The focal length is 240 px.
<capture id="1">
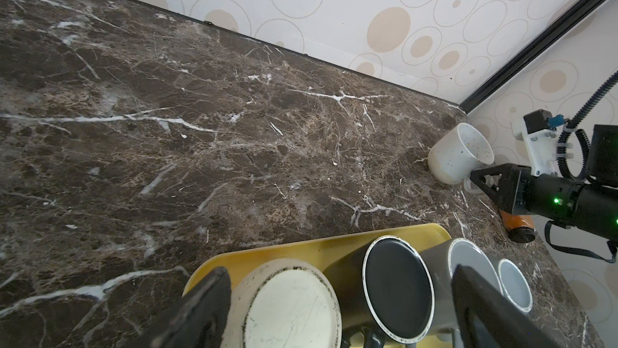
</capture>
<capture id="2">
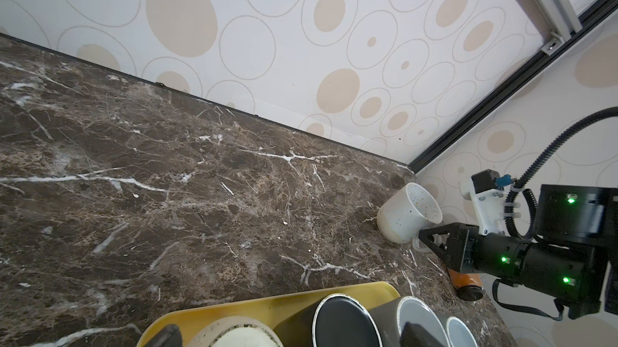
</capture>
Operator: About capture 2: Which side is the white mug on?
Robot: right
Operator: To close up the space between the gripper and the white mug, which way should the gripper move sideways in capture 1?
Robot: right
